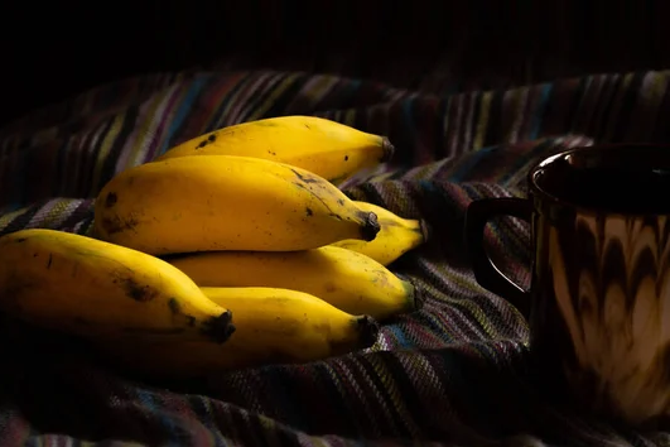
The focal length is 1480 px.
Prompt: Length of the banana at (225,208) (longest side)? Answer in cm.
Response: around 10.7cm

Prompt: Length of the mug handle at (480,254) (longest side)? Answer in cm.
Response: around 5.0cm

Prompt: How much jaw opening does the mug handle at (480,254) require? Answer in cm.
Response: around 2.8cm

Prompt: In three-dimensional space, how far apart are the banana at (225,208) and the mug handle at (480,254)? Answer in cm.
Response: around 10.6cm

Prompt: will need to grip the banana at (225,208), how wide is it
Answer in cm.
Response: around 3.6cm

